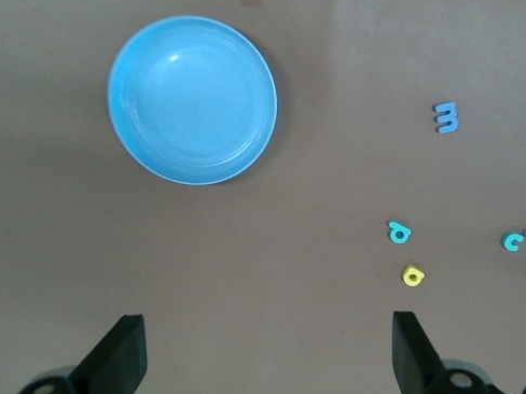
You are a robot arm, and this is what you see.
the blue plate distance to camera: 50.9 centimetres
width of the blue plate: 19.7 centimetres
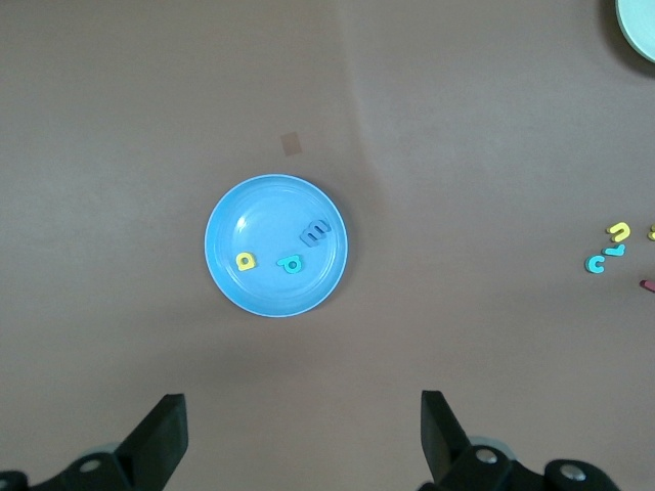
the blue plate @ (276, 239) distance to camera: 56.6 centimetres
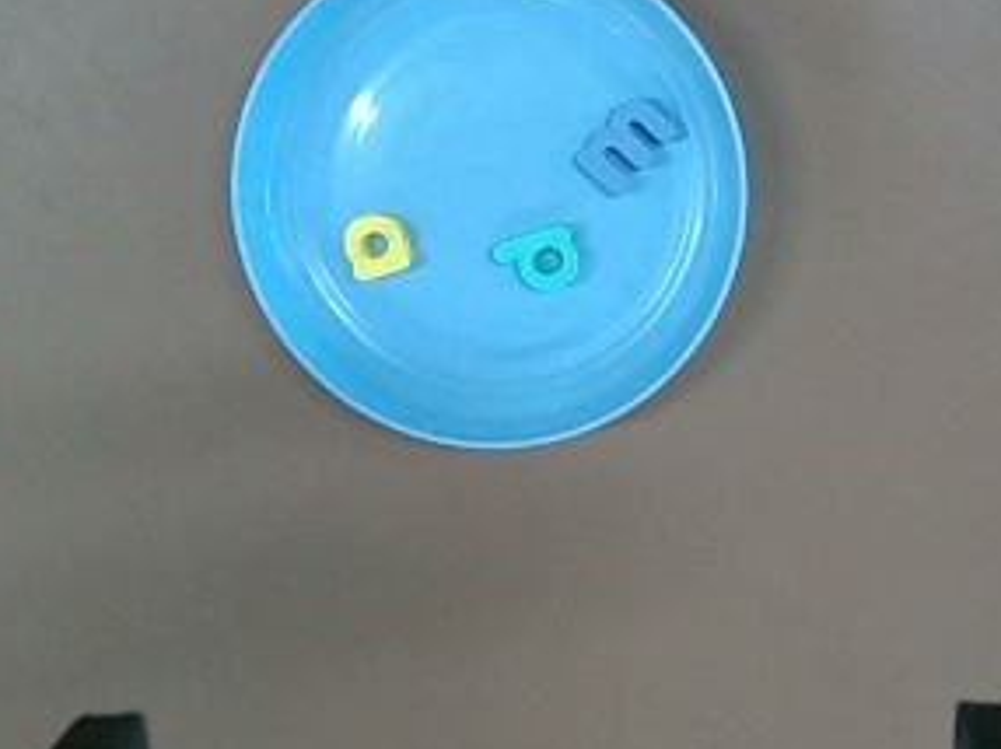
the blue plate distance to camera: 53.8 centimetres
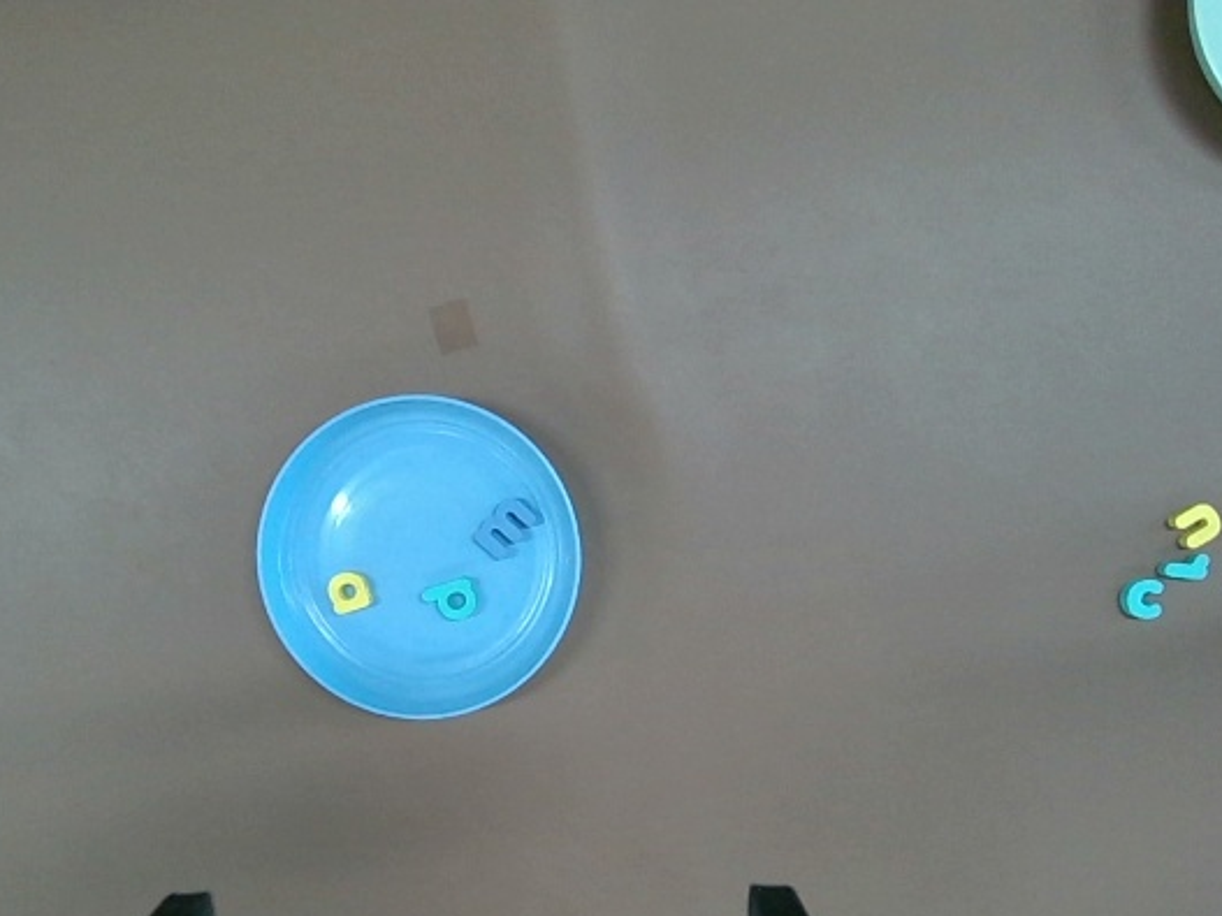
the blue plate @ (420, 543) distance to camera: 56.6 centimetres
